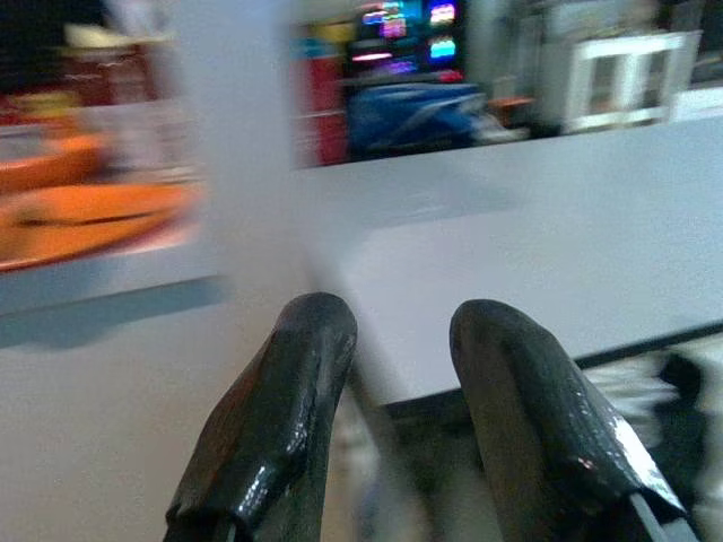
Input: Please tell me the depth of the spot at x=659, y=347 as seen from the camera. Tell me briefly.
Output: The depth is 34.2 cm.
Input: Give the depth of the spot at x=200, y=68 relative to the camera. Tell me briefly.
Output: It's roughly 30.6 cm from the lens.
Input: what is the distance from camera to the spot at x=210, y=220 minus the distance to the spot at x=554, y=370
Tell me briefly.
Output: The gap is 29.0 cm.
